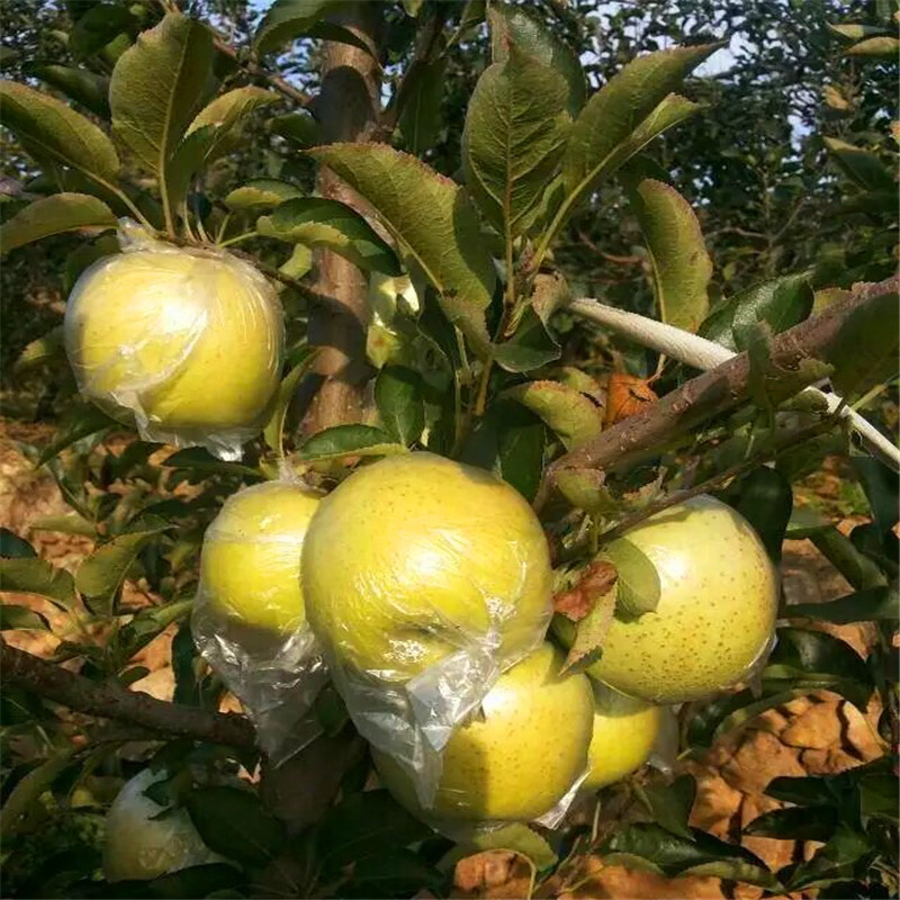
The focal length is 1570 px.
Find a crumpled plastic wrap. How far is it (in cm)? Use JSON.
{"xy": [424, 597], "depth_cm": 51.3}
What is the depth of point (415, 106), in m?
0.712
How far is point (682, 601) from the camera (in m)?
0.561
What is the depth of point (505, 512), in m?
0.525
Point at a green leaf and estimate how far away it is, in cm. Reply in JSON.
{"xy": [424, 225], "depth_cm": 53.4}
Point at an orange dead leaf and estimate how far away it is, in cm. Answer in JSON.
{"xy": [586, 591], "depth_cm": 52.9}
